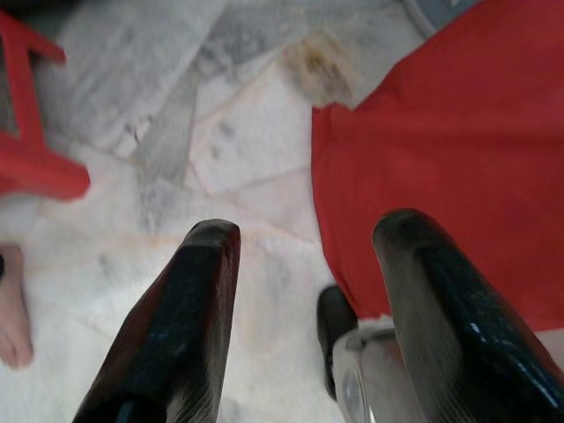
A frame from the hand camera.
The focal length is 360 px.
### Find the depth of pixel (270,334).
Maybe 63.3 cm.

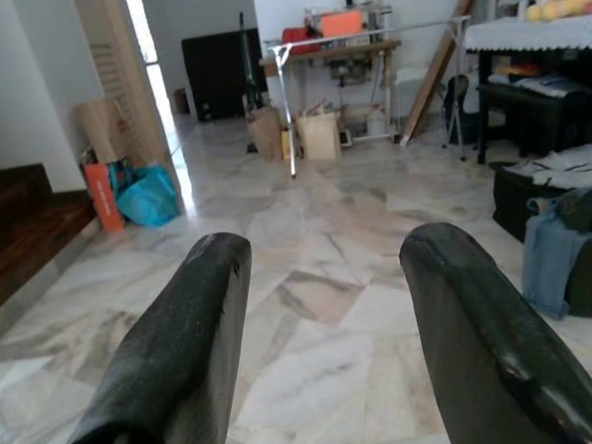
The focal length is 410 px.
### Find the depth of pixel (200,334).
Maybe 6.2 cm.

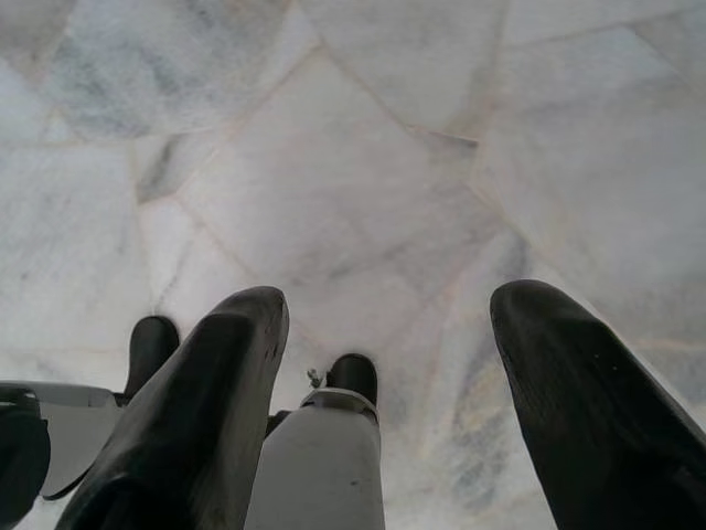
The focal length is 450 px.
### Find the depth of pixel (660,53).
Maybe 63.2 cm.

